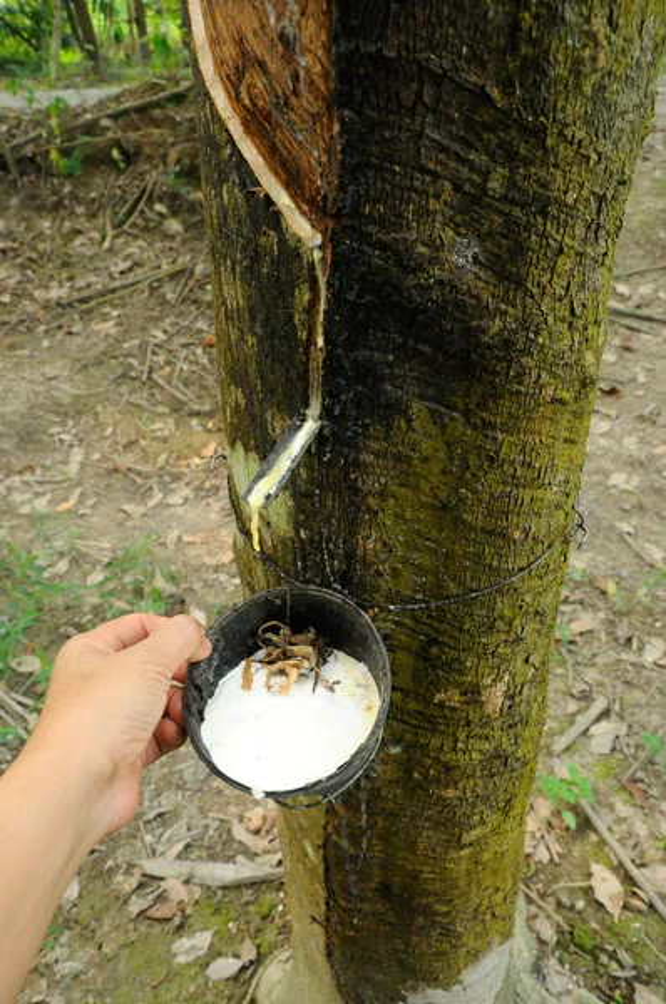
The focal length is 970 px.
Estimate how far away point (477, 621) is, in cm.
57.5
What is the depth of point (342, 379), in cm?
50.2
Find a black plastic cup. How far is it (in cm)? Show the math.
Location: (298, 619)
Opposite edges: (268, 591), (327, 799)
Size in the image = √((327 − 268)² + (799 − 591)²) = 216 px
Real size ≈ 13.2 cm
Depth = focal length × real size ÷ size in the image = 970 × 13.2 ÷ 216 = 59.3 cm
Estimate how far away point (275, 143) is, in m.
0.458
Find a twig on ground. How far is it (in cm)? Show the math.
Location: (210, 872)
Opposite edges: (139, 864), (283, 877)
Size in the image = √((283 − 139)² + (877 − 864)²) = 145 px
Real size ≈ 16.1 cm
Depth = focal length × real size ÷ size in the image = 970 × 16.1 ÷ 145 = 107.7 cm
